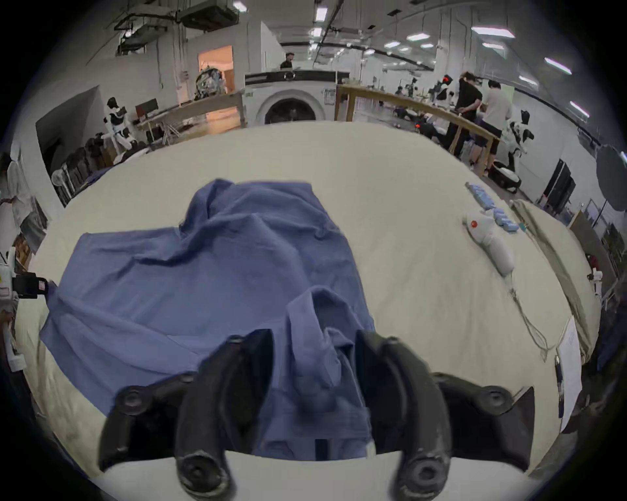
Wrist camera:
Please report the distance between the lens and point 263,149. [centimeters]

I'd say 43.2 cm.

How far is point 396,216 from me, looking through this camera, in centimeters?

Looks like 26.2 cm.

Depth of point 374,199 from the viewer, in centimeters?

Close to 28.7 cm.

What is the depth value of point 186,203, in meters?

Approximately 0.281 m.

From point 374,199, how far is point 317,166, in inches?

5.8 in or so.

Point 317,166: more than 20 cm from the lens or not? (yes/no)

yes

